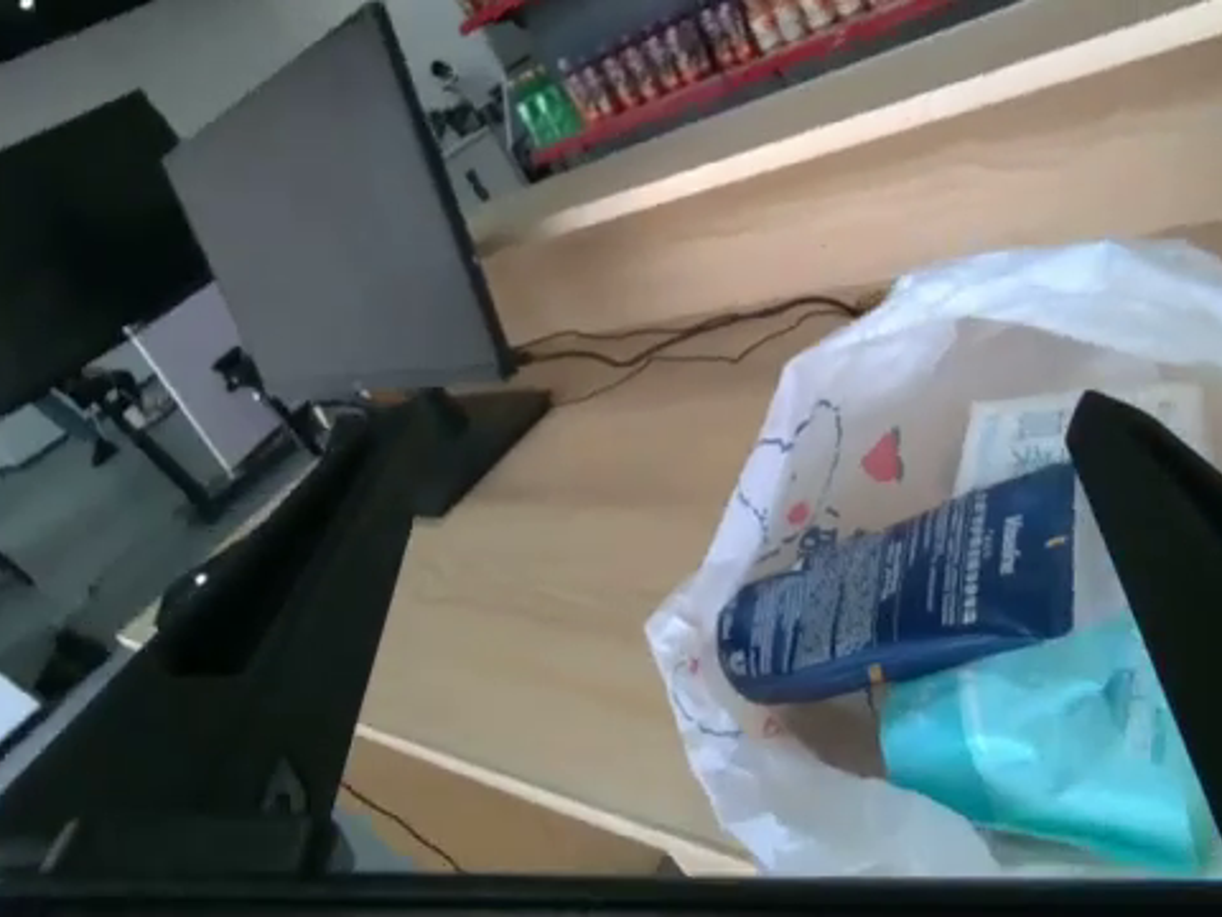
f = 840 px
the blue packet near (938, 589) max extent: 14 cm
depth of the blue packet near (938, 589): 30 cm
